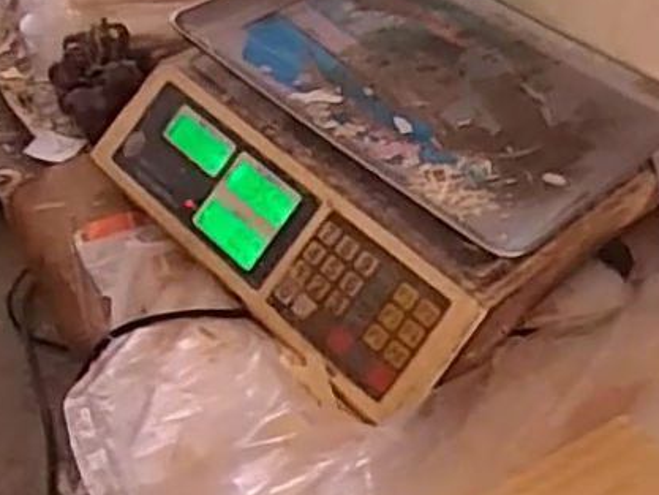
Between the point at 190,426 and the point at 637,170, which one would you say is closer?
the point at 190,426

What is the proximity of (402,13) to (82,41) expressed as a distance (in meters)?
0.273

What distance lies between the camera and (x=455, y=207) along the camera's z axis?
607 millimetres

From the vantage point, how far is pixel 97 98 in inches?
30.76

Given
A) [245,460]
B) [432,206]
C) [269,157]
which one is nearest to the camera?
[245,460]

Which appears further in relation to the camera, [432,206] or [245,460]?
[432,206]

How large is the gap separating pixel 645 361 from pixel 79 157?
46.8cm

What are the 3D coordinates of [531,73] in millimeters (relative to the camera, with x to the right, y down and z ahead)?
(153, -131, 713)

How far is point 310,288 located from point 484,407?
133 millimetres

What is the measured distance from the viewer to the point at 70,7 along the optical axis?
0.843 m

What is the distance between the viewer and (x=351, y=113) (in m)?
0.667

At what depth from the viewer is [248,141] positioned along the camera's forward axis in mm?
687

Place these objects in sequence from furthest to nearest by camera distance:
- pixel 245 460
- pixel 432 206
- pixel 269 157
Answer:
pixel 269 157 → pixel 432 206 → pixel 245 460

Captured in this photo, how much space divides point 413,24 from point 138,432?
38.0 cm

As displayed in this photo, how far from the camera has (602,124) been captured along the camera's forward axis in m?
0.670

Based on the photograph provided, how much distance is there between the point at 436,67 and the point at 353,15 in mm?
92

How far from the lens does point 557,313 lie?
2.197ft

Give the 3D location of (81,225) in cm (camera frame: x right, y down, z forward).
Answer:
(-19.3, -1.8, 74.8)

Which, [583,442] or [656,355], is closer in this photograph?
[583,442]

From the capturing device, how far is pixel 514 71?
717 millimetres

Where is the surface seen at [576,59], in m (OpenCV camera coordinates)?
(0.188, -0.144, 0.721)

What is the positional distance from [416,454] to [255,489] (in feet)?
0.313

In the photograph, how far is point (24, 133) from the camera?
87.7 centimetres
